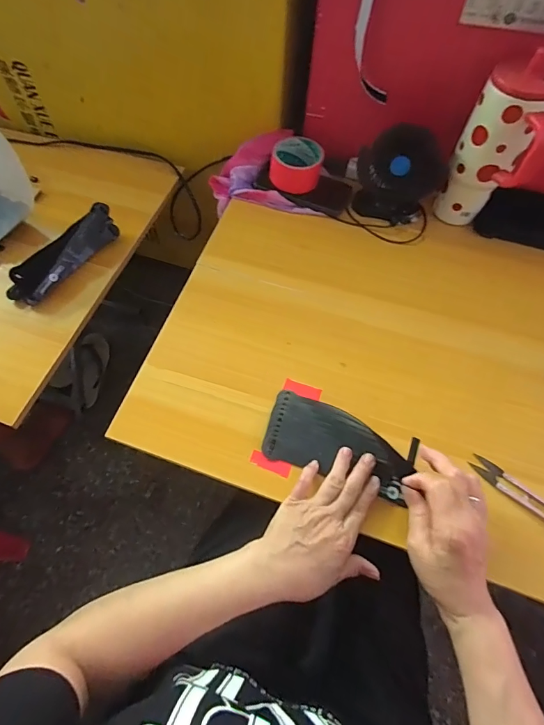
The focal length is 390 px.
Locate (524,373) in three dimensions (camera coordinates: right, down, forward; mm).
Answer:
(348, 13, 580)

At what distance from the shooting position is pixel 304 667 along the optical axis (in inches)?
17.45

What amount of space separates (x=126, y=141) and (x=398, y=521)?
1.028 metres

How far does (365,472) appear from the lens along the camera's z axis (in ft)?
1.506

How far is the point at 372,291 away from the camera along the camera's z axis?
2.199 ft

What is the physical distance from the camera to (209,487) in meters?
0.991

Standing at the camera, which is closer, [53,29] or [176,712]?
[176,712]

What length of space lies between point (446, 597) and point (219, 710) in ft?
0.708

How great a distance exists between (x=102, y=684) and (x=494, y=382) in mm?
583

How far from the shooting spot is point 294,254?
0.658m

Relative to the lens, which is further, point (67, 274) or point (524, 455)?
point (67, 274)

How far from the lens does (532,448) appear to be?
54.5cm

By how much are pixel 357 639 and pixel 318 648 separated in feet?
0.155

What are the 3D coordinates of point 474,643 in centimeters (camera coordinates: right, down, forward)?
(17.3, 24.2, 36.6)

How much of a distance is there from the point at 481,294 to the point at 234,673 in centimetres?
60.2

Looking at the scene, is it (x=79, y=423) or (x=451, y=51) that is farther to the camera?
(x=79, y=423)

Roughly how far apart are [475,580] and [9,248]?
84.4cm

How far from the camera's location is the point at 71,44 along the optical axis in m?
0.719

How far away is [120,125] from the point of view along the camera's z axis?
0.897 m

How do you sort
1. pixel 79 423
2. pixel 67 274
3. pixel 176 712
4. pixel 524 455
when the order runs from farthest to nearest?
pixel 79 423 > pixel 67 274 > pixel 524 455 > pixel 176 712

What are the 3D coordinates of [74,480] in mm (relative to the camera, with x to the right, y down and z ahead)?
(-521, 306, 993)

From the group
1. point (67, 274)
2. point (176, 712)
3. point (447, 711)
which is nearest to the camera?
point (176, 712)

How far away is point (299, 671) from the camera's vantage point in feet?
1.443
